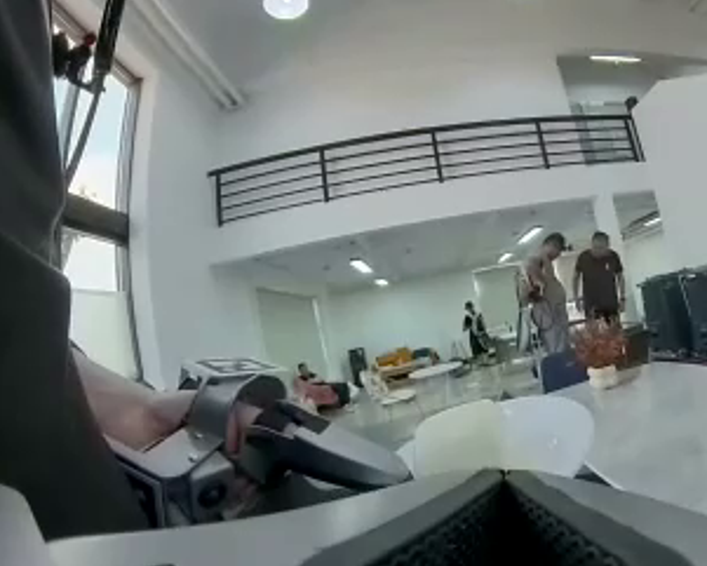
1. Who's closer to the camera, point (299, 278) or point (696, 106)?
point (696, 106)
2. Check: point (353, 69) nearer than 9 metres to camera? (Y/N)
Y
3. Give the depth of point (327, 118) relative to the camera. (in m) Digits only.
4.83
4. Distance of point (353, 402) from the lens in m? Digits only.
6.84
5. What is the distance between the camera and point (428, 31) in m? Digits only.
4.59
